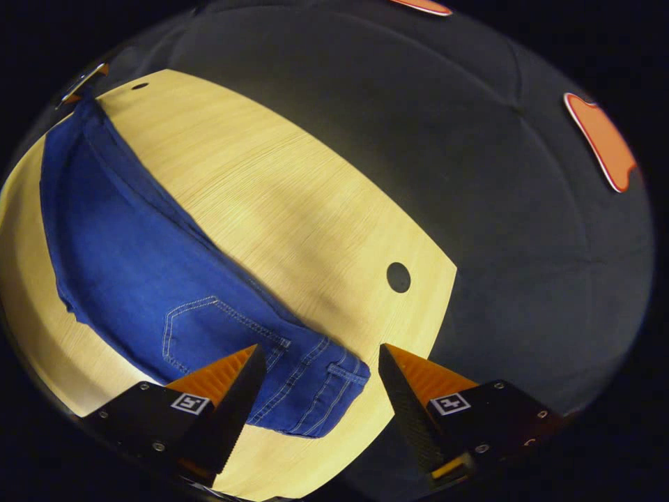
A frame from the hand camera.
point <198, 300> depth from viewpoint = 7.6 inches
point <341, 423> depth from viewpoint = 8.4 inches
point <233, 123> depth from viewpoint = 11.7 inches
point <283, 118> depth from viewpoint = 14.0 inches
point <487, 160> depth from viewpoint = 8.5 inches
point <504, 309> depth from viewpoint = 13.7 inches
